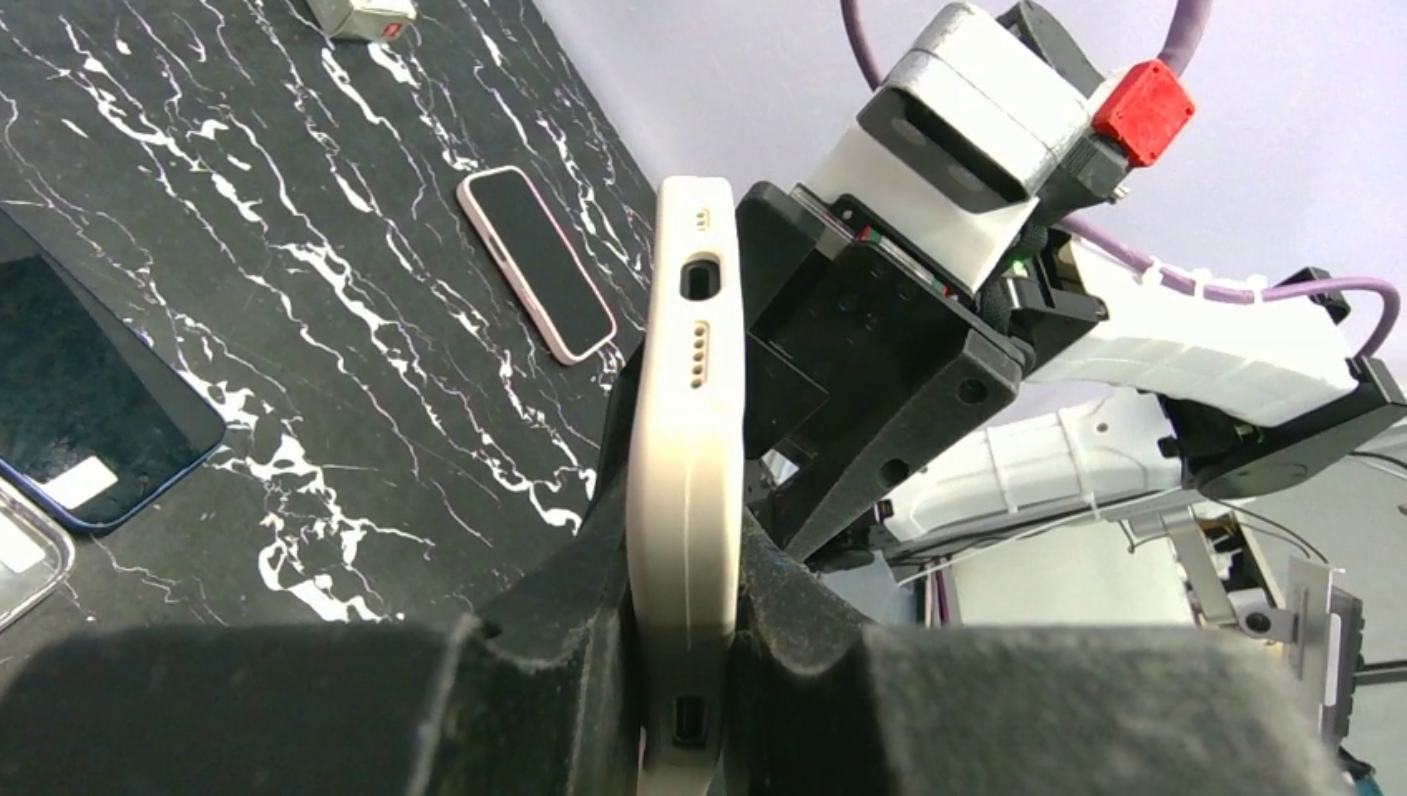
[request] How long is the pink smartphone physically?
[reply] 6 inches.
